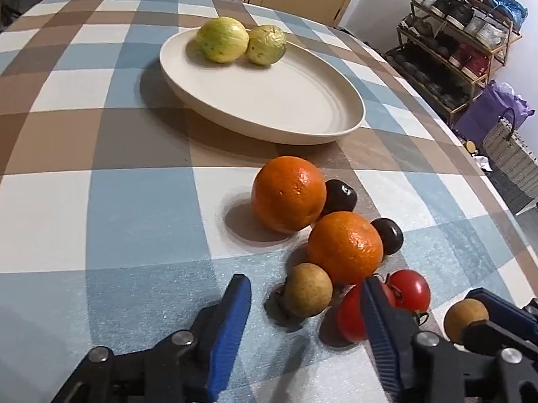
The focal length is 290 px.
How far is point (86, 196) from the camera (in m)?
0.151
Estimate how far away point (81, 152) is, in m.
0.166
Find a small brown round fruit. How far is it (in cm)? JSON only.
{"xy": [308, 291], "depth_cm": 15.3}
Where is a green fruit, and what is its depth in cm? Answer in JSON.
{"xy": [223, 37], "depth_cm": 27.2}
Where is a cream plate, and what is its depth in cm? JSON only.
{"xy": [298, 99], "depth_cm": 31.2}
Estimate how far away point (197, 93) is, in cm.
25.1
